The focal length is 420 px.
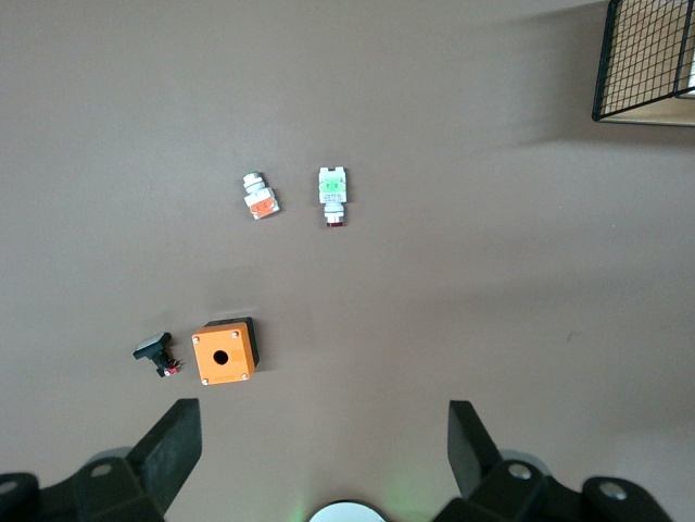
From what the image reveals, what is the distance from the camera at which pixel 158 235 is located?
634mm

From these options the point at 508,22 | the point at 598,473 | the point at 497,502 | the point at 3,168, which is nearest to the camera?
the point at 497,502

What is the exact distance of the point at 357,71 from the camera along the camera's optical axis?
0.59m

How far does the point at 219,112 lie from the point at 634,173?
60.4cm

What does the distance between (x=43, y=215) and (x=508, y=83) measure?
712 mm

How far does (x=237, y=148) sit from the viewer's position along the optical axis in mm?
610

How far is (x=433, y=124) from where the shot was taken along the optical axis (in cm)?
59.9

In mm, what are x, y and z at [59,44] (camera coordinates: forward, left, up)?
(591, 413, 313)

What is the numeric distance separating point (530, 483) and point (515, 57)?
61.8cm

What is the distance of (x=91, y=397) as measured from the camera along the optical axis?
0.68 m

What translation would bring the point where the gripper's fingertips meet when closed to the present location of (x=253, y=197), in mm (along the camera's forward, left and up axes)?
(431, 127, 159)

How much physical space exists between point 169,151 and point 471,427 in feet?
2.00

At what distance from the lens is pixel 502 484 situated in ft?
0.33

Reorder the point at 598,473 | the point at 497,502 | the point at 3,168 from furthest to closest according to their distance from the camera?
the point at 598,473 → the point at 3,168 → the point at 497,502

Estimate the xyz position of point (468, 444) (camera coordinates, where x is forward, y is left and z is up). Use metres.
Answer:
(0.123, -0.035, -0.052)

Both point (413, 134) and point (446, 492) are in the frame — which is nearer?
point (413, 134)

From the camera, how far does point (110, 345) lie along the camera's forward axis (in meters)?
0.67

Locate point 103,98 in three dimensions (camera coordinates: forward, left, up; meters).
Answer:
(0.602, 0.357, 0.241)

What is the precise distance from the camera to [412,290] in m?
0.64

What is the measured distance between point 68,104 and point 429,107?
52.0 centimetres

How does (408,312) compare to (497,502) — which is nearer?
(497,502)

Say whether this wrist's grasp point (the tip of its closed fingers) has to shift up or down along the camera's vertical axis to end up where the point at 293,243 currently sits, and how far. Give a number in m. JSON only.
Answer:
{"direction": "up", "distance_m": 0.096}

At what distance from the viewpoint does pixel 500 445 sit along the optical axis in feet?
2.23

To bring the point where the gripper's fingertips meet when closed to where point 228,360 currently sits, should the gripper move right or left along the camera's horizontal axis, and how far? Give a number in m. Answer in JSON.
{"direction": "left", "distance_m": 0.164}

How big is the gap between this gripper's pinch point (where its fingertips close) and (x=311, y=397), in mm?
533

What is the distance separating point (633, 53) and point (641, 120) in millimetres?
94

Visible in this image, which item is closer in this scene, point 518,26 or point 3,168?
point 518,26
